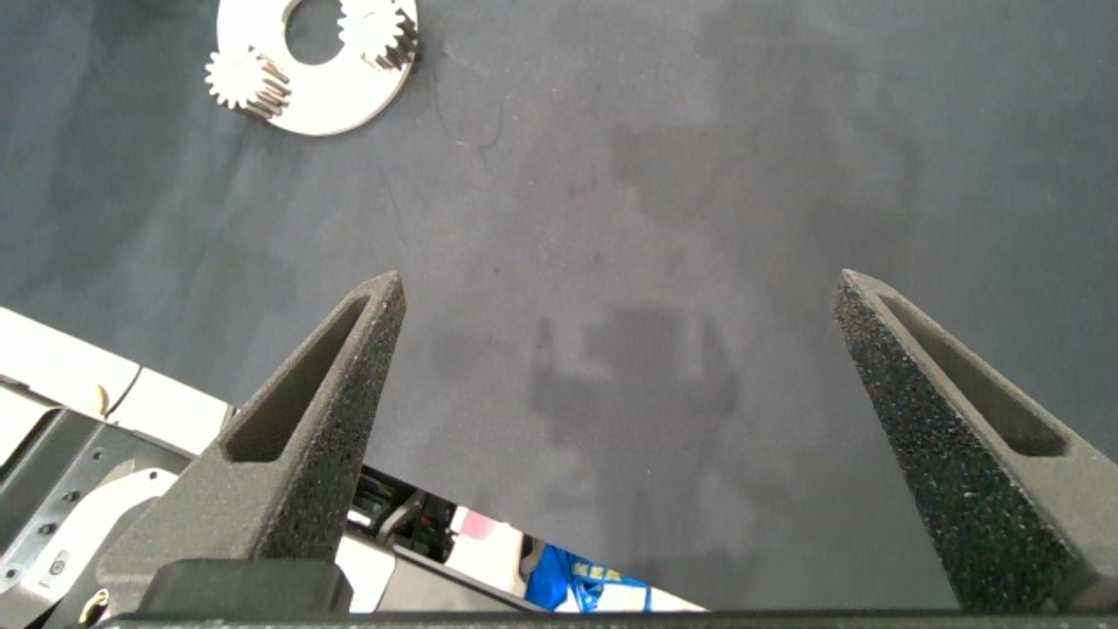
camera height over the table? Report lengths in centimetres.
37.1 cm.
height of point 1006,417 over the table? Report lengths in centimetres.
27.6 cm.
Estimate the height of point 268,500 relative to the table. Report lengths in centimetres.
30.4 cm.
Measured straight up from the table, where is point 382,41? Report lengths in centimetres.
3.1 cm.
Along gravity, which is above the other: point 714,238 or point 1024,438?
Point 1024,438.
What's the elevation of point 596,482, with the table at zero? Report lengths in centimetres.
0.0 cm.
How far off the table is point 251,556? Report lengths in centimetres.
31.0 cm.
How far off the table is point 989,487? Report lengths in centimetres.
28.7 cm.
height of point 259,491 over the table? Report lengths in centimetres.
30.3 cm.
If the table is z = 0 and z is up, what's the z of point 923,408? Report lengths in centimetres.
27.1 cm.
